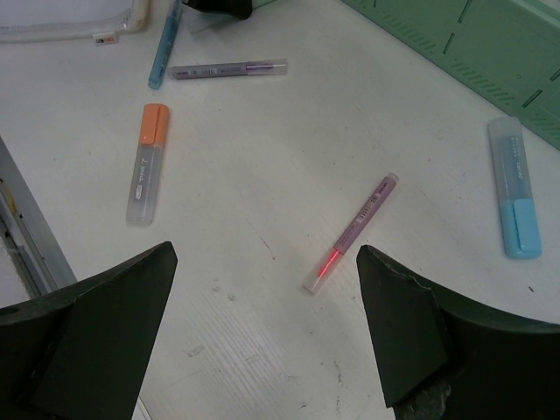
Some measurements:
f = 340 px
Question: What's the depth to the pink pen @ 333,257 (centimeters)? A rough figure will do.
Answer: The camera is 28 cm from the pink pen @ 333,257.

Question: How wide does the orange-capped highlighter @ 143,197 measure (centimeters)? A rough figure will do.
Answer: I'd say 2 cm.

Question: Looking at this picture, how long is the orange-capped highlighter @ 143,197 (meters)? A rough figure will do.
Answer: I'd guess 0.11 m.

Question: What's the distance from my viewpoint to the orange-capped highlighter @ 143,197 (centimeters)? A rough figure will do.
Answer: It's about 31 cm away.

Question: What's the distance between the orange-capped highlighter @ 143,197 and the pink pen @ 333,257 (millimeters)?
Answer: roughly 177 mm

